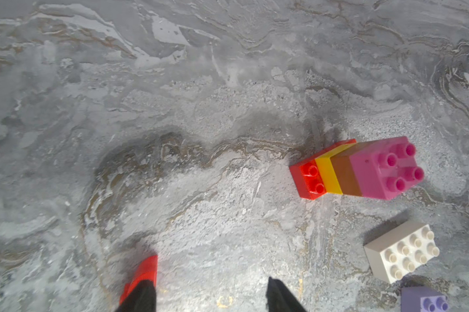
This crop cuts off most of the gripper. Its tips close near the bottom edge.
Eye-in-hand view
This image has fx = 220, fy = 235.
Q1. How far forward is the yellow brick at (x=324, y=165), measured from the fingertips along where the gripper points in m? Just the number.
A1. 0.105

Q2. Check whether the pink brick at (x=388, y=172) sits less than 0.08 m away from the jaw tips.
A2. No.

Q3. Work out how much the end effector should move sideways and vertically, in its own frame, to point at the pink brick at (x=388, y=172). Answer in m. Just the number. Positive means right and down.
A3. (0.116, -0.021)

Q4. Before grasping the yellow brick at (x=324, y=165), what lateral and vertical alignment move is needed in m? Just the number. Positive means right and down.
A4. (0.096, -0.006)

